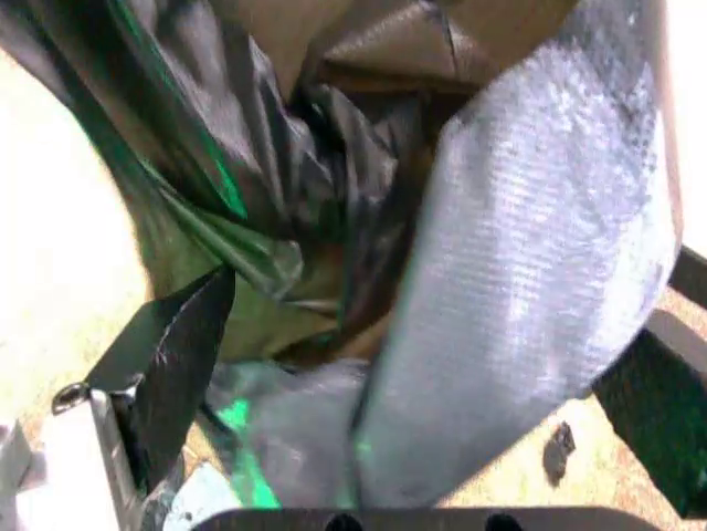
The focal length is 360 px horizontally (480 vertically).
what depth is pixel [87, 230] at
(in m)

0.375

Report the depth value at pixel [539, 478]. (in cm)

36.0

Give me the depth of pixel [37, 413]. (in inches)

11.8

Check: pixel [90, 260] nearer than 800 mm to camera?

yes

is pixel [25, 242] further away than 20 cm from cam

yes

